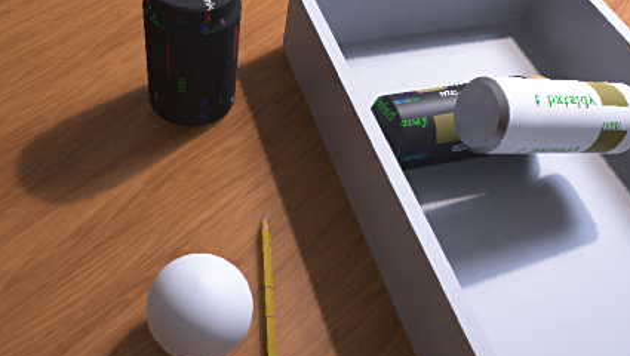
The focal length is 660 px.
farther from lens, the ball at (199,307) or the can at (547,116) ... the can
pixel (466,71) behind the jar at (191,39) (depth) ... 0.167 meters
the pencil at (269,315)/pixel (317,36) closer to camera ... the pencil at (269,315)
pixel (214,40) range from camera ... 0.469 meters
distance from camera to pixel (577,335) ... 0.475 meters
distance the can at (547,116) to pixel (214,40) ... 0.235 meters
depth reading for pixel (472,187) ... 0.542 meters
